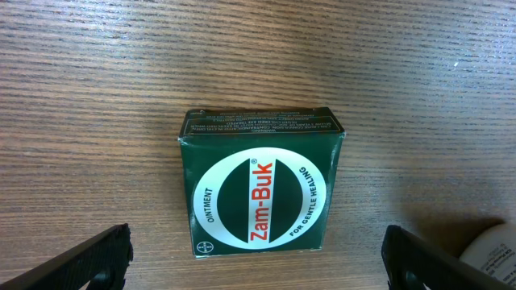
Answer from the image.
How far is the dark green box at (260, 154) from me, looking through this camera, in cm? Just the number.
9.9
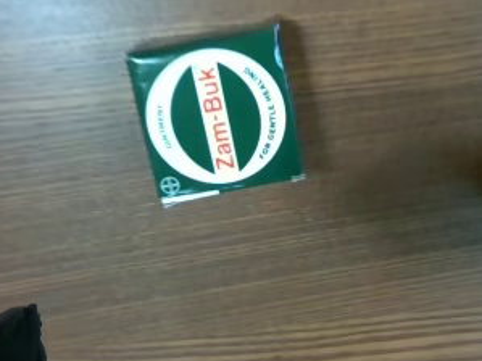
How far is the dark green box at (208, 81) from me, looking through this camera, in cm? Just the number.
20.8
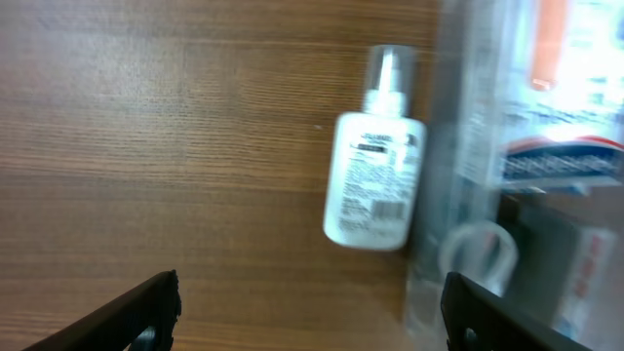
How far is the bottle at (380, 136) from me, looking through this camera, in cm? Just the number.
21.4
